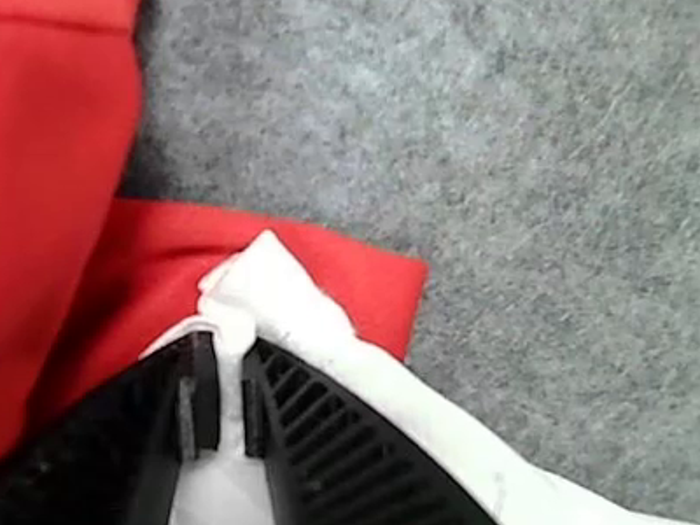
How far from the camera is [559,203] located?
124 mm

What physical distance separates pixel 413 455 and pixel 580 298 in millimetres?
42

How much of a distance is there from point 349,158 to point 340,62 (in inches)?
0.54

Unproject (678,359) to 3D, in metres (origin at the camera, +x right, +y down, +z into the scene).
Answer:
(0.051, 0.015, 0.134)

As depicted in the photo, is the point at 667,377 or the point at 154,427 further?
the point at 667,377

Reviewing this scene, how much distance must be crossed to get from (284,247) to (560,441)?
0.181ft

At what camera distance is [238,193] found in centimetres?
11.3

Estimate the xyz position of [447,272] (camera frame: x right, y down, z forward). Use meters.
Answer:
(0.014, 0.001, 0.123)

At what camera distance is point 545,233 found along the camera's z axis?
12.5cm

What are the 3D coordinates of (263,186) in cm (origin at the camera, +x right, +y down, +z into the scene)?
(-1.2, -1.1, 11.3)

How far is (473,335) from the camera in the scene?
0.412ft

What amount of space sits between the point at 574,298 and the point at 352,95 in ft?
0.15

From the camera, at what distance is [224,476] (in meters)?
0.12

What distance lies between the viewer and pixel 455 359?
0.411 ft

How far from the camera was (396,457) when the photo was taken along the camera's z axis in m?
0.10

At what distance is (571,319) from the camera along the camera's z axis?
12.9cm

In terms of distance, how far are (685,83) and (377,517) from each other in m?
0.08

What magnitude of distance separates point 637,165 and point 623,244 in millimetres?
12

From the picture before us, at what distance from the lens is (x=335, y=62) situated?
112 mm
